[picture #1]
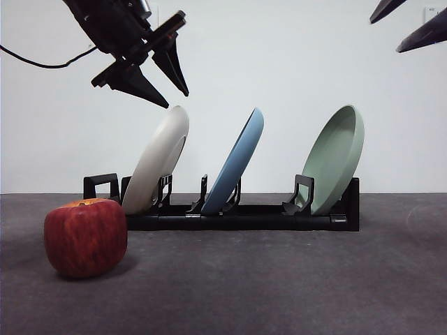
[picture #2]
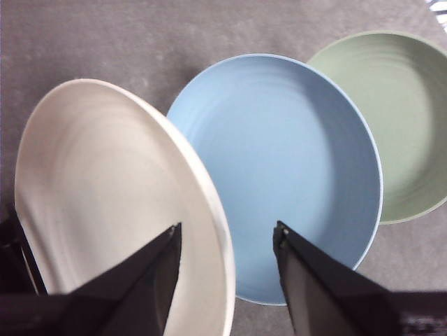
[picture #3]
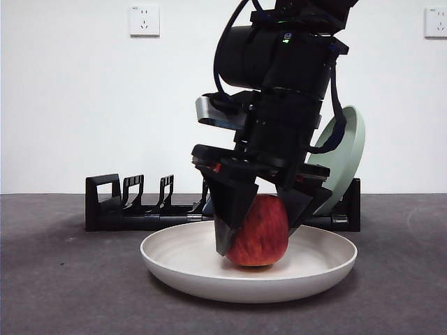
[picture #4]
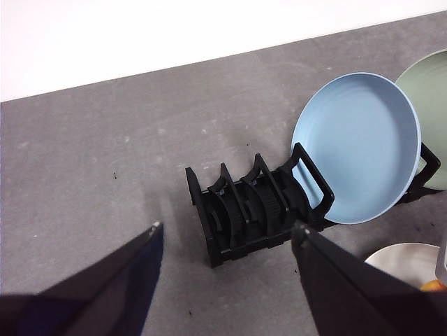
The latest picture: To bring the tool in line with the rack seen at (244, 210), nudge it right.
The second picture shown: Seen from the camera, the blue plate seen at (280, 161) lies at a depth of 27 centimeters.
